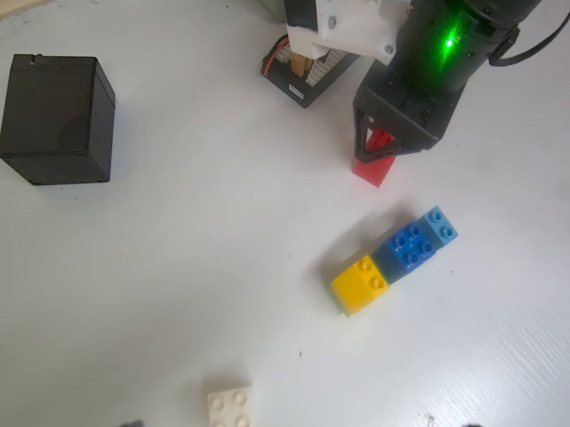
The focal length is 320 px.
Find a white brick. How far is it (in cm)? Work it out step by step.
Pixel: (231, 412)
Endpoints: (208, 414), (253, 410)
Span in pixels = sqrt((253 - 208)**2 + (414 - 410)**2) = 45 px
Physical span ~ 3.1 cm
Depth = focal length * physical span / span in pixels = 320 * 3.1 / 45 = 22.0 cm
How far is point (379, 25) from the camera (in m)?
0.242
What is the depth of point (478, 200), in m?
0.352
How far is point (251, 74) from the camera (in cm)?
37.0
